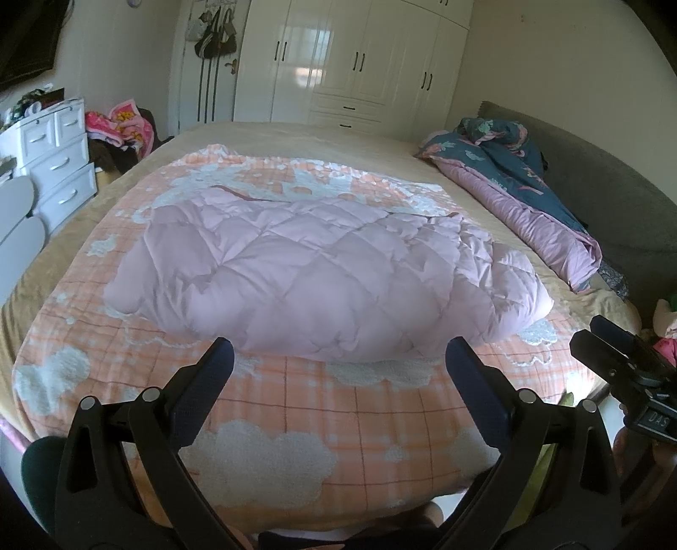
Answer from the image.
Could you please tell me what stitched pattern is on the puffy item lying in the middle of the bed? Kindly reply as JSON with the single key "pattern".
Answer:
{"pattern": "diamond quilting"}
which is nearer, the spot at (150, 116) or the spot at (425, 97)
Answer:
The spot at (150, 116)
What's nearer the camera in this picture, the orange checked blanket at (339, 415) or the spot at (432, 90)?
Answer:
The orange checked blanket at (339, 415)
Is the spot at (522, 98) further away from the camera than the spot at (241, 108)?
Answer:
No
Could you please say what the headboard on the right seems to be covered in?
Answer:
Grey fabric, it seems
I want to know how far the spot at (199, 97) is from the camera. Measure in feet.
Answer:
Approximately 7.6 ft
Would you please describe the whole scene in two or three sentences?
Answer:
This is a bedroom seen from the foot of a large bed, with a folded quilt lying in the middle and more bedding piled near the headboard on the right. Tall cabinets stand along the far wall beside a door with bags hanging on it, and a small set of drawers is on the left. Dark gripper parts are visible along the bottom and right edges of the picture.
